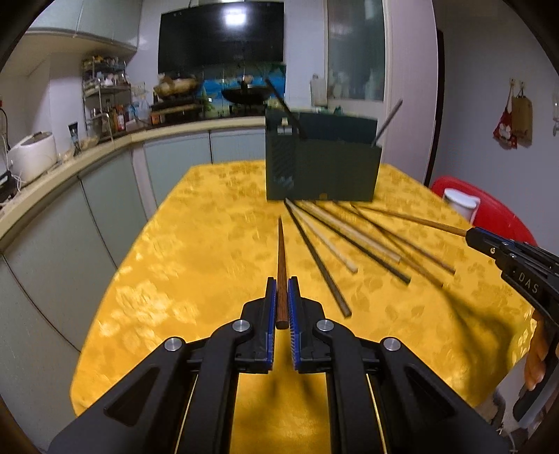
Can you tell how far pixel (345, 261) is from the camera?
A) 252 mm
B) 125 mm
A)
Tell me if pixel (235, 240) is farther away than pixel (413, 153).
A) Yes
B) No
B)
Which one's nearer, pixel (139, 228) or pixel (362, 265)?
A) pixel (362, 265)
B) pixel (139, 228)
A)
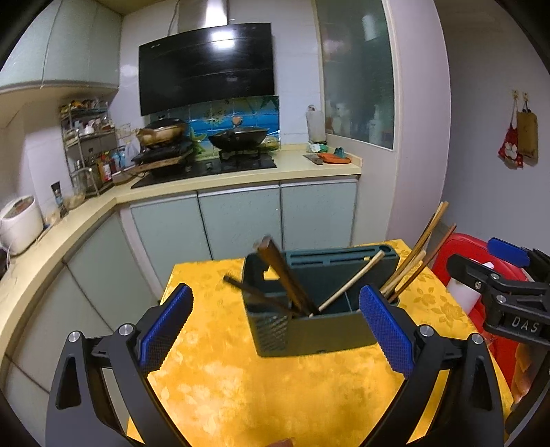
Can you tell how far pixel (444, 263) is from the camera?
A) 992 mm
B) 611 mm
B)
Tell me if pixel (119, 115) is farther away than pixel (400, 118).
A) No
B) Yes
B)
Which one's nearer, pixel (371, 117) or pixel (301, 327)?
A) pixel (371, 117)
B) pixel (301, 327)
B)
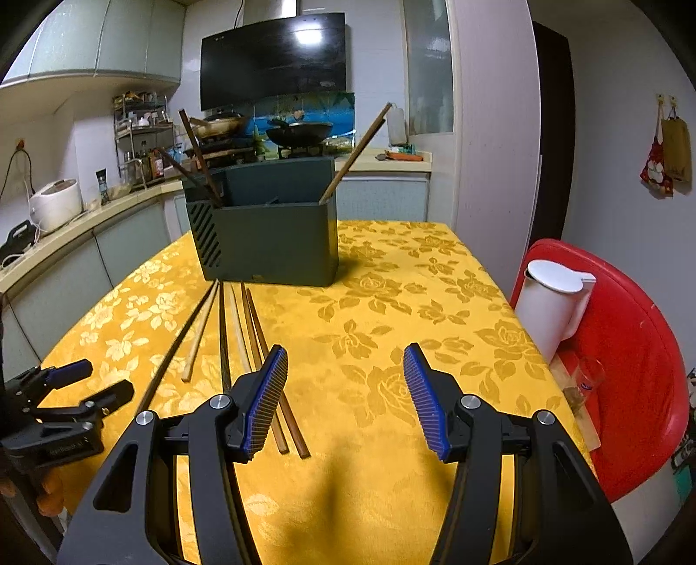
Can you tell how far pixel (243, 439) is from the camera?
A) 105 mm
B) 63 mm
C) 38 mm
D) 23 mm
B)
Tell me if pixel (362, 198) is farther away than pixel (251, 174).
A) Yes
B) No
A)
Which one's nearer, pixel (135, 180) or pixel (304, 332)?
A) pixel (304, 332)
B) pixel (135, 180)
A)
